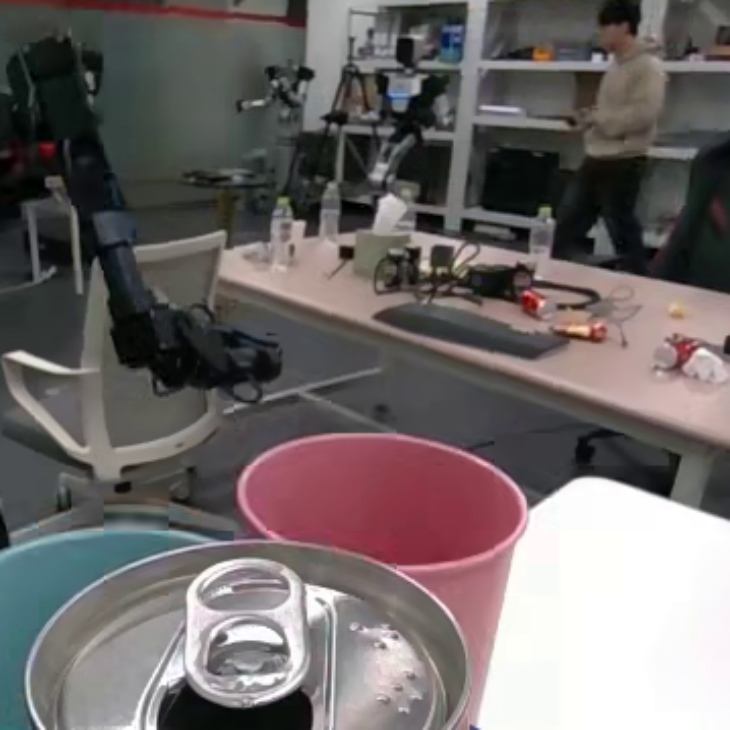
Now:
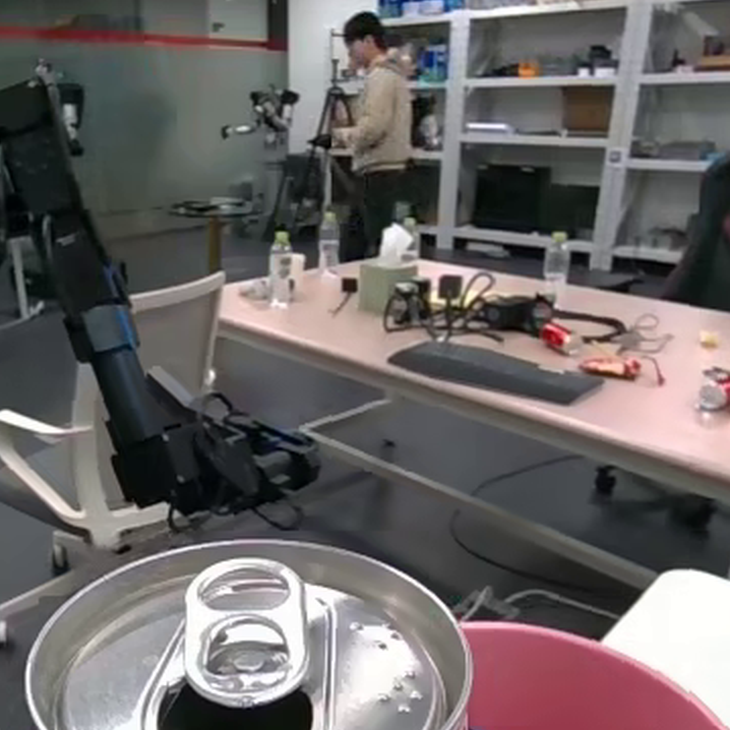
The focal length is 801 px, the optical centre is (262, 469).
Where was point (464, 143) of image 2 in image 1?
[476, 125]
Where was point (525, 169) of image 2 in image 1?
[535, 154]
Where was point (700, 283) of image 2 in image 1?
[683, 263]
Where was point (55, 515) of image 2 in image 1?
[62, 450]
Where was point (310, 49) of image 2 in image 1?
[328, 26]
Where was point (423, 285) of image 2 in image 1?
[415, 252]
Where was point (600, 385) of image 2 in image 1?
[566, 345]
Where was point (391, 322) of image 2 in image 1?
[381, 285]
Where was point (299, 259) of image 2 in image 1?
[300, 225]
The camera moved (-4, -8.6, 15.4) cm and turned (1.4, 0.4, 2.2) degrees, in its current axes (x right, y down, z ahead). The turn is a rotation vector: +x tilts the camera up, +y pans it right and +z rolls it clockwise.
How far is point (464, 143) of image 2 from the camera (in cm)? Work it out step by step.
Match in image 1: (476, 125)
Lens distortion: small
Without the rotation = (476, 125) rotated by (-1.4, -0.4, -2.2) degrees = (455, 141)
Parallax in x = 455 - 464 = -9 px, too small to triangulate
Depth: about 698.7 cm
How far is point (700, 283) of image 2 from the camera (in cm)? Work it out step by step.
Match in image 1: (683, 263)
Lens distortion: small
Without the rotation = (683, 263) rotated by (-1.4, -0.4, -2.2) degrees = (666, 269)
Parallax in x = 666 - 700 = -34 px
Pixels from centre = 666 - 262 = 404 px
Depth = (focal length * move right - pixels from centre * move ahead) / parallax = (801 * (-4) - 404 * 15.4) / (-34) = (-3204 - 6221.6) / (-34) = -9425.6 / (-34) = 277.2 cm
